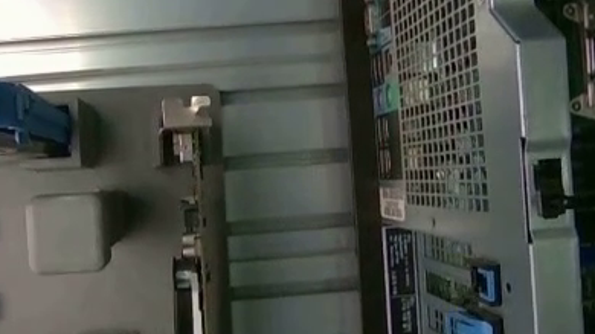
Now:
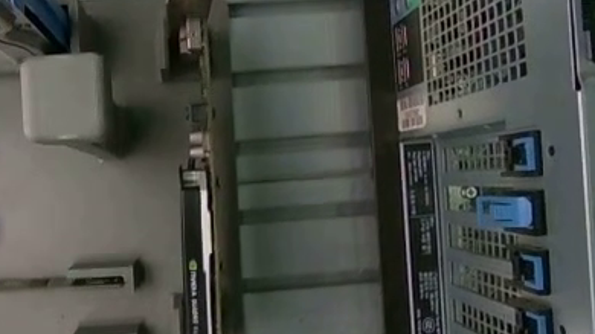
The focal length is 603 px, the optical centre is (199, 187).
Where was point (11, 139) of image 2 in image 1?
[15, 222]
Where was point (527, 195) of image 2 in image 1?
[488, 321]
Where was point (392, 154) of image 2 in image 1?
[375, 236]
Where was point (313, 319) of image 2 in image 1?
out of view
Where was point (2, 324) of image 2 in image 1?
out of view
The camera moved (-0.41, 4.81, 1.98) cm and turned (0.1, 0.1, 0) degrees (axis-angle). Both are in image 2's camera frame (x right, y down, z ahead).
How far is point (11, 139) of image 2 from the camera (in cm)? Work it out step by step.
In image 1: (15, 222)
Lens distortion: small
Without the rotation = (15, 222) rotated by (-0.1, -0.1, 0) degrees = (14, 223)
Shift in y = 223 - 139 = 84 px
Pixels from centre = 223 - 187 = 36 px
Depth = (focal length * move down - pixels from centre * move ahead) / shift = (603 * 4.81 - 36 * 1.98) / 84 = (2900.43 - 71.28) / 84 = 2829.15 / 84 = 33.7 cm
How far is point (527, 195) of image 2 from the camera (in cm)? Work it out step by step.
In image 1: (488, 321)
Lens distortion: small
Without the rotation = (488, 321) rotated by (-0.1, -0.1, 0) degrees = (487, 322)
Shift in y = 322 - 195 = 127 px
Pixels from centre = 322 - 187 = 135 px
Depth = (focal length * move down - pixels from centre * move ahead) / shift = (603 * 4.81 - 135 * 1.98) / 127 = (2900.43 - 267.3) / 127 = 2633.13 / 127 = 20.7 cm
